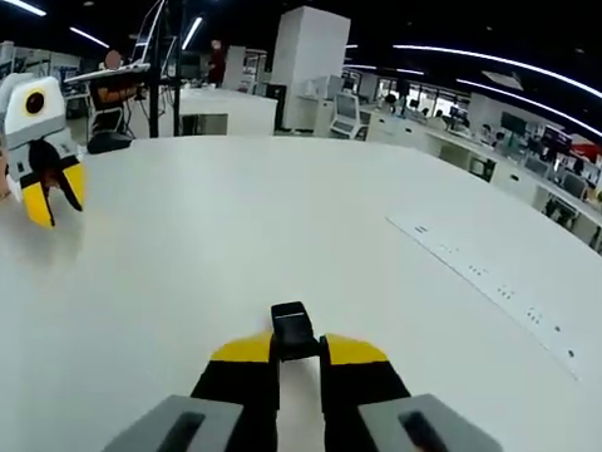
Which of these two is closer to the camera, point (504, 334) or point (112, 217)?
point (504, 334)

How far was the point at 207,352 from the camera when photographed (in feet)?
0.417

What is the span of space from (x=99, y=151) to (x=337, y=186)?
0.466 m

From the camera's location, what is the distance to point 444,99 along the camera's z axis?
447.3 centimetres

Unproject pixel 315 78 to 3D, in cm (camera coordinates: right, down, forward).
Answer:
(27.1, -284.2, 450.6)

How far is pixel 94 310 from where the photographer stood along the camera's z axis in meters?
0.127

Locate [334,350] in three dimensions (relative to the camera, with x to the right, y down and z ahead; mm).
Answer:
(13, 51, 99)

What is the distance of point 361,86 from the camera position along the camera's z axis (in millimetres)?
4977

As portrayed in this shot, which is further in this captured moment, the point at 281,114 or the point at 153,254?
the point at 281,114

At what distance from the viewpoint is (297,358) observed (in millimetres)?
123

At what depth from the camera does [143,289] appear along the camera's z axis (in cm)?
15.5

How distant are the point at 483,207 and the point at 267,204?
41.5cm

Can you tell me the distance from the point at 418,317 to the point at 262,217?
17.4 centimetres

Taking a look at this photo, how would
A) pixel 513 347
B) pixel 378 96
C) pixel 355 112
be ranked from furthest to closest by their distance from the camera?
pixel 378 96, pixel 355 112, pixel 513 347

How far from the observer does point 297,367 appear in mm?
130

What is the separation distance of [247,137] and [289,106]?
4.490 meters

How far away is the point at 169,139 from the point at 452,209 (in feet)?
1.896

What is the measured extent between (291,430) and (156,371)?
0.246 feet

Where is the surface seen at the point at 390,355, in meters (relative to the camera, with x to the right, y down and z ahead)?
(0.054, 0.080, 0.140)

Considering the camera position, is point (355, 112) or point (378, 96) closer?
point (355, 112)

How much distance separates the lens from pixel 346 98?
9.925 feet

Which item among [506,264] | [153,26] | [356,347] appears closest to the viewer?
[356,347]

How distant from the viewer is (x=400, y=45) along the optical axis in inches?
166.57
